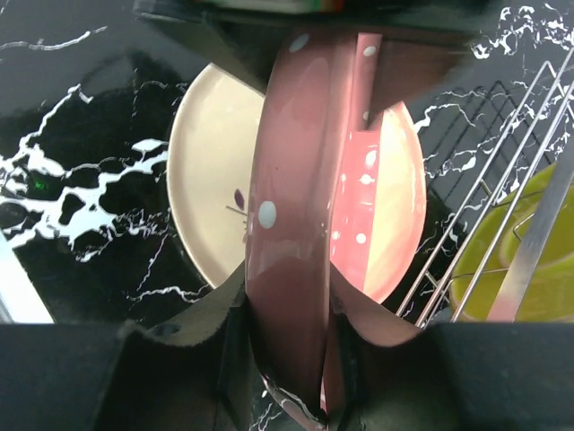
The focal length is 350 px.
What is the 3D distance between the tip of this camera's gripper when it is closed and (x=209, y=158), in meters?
0.102

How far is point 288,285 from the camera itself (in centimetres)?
9.3

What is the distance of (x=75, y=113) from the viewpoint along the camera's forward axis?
191 mm

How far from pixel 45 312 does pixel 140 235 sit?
2.37 inches

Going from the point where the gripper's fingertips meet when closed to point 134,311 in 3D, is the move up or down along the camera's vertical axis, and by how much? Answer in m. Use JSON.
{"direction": "down", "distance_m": 0.033}

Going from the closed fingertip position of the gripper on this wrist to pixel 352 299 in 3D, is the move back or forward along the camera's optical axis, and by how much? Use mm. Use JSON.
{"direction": "back", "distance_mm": 54}

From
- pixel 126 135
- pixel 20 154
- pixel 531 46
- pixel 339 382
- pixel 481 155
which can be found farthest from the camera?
pixel 531 46

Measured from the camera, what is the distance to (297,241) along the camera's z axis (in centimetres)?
9.0

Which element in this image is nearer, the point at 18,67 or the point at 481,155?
the point at 18,67

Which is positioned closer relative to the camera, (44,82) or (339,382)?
(339,382)

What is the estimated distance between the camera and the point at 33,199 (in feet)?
0.592

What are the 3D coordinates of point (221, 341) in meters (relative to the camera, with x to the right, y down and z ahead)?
(-0.015, 0.026, 0.075)

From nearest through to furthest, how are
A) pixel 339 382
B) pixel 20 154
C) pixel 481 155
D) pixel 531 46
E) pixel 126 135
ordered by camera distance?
pixel 339 382 < pixel 20 154 < pixel 126 135 < pixel 481 155 < pixel 531 46

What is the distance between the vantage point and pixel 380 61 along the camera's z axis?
8.9 centimetres

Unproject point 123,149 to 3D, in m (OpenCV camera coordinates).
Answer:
(-0.097, -0.040, 0.202)

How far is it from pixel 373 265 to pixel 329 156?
0.200m

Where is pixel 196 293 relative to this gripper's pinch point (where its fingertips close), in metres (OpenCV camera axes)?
(-0.056, 0.026, 0.068)

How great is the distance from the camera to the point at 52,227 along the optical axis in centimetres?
18.4

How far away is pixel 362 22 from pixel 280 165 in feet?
0.121

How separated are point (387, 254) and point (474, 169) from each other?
155 millimetres

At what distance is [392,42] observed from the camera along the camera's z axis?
0.079 meters

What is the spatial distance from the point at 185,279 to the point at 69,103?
117mm

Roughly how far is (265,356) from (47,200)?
6.11 inches

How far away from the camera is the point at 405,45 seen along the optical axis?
78 millimetres

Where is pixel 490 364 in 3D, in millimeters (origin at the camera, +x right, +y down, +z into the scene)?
(18, 13, 32)

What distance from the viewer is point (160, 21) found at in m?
0.092

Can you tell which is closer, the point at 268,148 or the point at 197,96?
the point at 268,148
